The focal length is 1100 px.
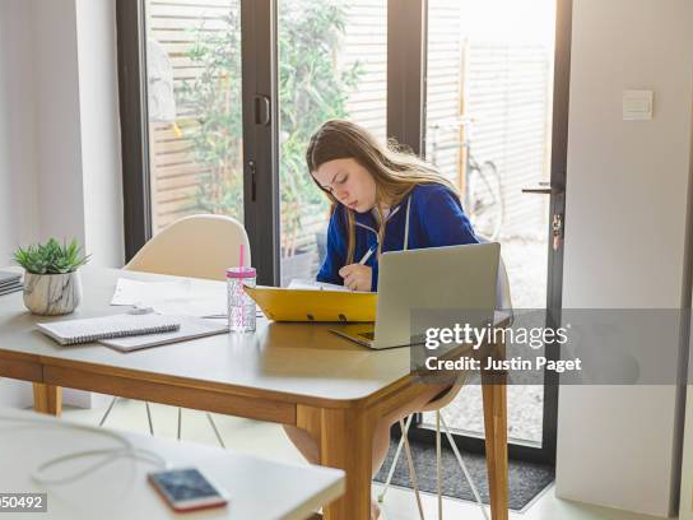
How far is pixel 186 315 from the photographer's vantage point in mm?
2711

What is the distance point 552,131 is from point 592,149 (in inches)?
10.5

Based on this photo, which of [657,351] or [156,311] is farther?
[657,351]

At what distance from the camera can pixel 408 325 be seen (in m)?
2.39

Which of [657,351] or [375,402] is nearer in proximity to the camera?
[375,402]

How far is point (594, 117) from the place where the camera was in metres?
3.28

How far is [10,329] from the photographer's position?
259 cm

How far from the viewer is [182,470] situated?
1.52 metres

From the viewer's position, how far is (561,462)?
3.46m

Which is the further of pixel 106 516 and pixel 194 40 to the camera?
pixel 194 40

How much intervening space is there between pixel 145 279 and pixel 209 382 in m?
1.04

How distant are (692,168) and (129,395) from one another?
1.79m

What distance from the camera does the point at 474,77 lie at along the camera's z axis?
3.69 metres

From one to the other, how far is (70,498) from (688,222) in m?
2.25

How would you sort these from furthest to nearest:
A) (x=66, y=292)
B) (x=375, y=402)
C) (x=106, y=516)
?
(x=66, y=292), (x=375, y=402), (x=106, y=516)

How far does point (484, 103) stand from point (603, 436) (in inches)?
45.9

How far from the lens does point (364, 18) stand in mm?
3832

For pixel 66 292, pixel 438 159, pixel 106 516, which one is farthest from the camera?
pixel 438 159

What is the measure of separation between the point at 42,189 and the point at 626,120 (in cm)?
232

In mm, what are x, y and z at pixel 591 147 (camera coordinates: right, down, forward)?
(733, -337, 3288)

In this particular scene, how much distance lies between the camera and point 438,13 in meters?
3.68

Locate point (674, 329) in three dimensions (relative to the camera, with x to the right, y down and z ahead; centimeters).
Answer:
(97, 21, 325)

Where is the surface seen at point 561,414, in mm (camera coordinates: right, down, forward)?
(670, 483, 3434)
